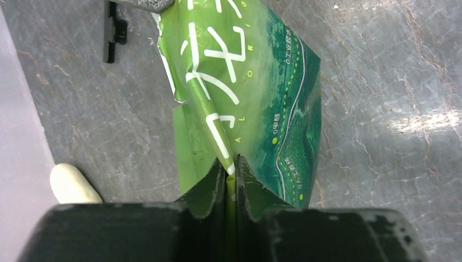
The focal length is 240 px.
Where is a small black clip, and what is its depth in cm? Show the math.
Location: (116, 25)
Opposite edges: (104, 31), (126, 32)
Apparent span = √((126 - 104)² + (32 - 31)²) = 22 px
Actual span ≈ 3.5 cm
Distance from the camera = focal length × actual span / apparent span = 240 × 3.5 / 22 = 38.2 cm
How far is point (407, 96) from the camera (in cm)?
24.2
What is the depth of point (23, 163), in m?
0.46
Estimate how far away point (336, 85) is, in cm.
26.4
